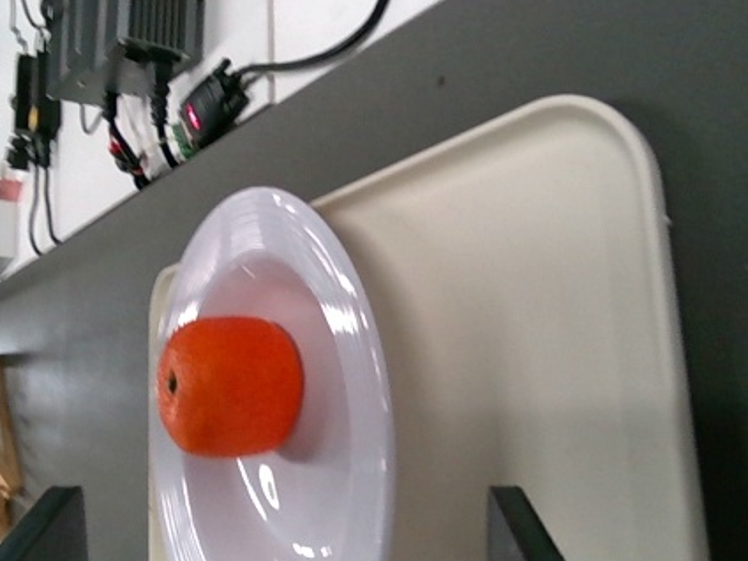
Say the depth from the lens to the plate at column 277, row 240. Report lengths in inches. 12 in
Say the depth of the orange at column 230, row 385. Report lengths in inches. 12 in
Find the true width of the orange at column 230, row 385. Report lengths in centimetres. 7 cm
